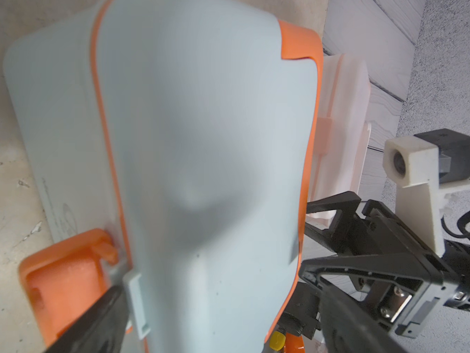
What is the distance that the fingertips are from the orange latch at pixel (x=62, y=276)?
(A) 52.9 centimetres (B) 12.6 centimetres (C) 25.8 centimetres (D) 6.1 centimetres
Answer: (D)
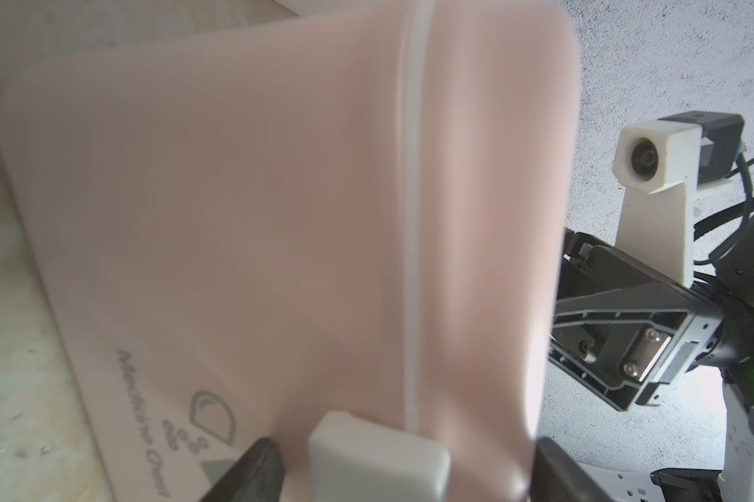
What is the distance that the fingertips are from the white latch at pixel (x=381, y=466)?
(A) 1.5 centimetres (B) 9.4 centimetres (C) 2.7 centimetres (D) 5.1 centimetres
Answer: (C)
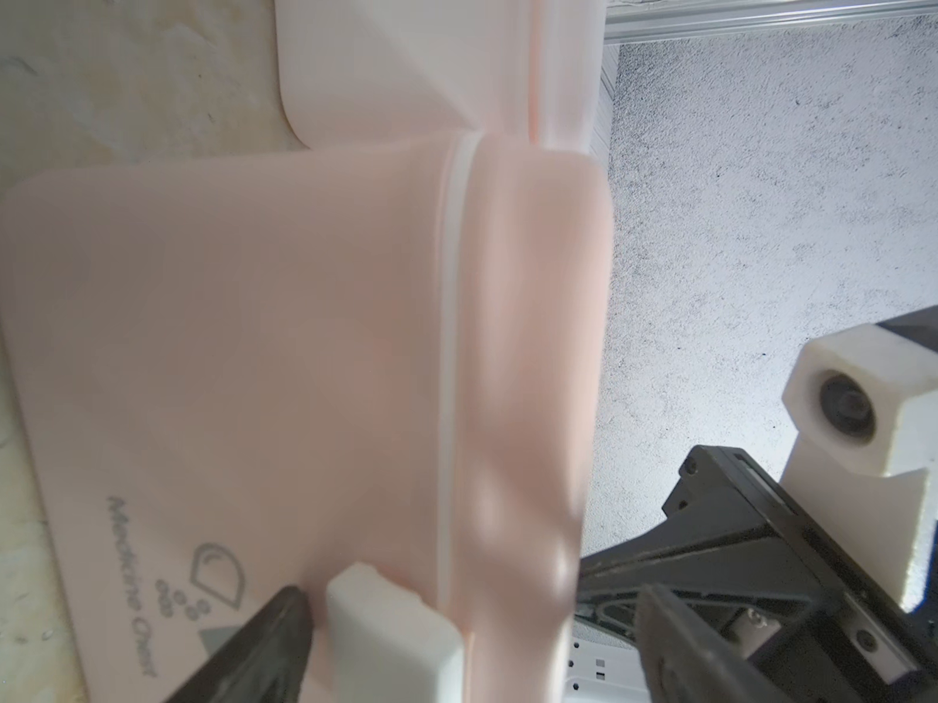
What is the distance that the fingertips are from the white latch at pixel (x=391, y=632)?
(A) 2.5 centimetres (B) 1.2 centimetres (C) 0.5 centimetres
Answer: (A)
